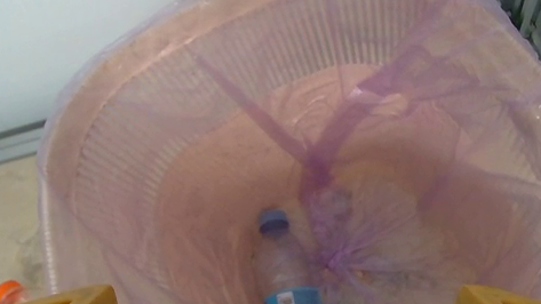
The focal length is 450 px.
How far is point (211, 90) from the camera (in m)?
0.317
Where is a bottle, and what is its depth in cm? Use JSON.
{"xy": [293, 303], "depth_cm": 39.8}
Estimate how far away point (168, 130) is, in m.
0.315
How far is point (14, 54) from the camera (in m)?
0.616
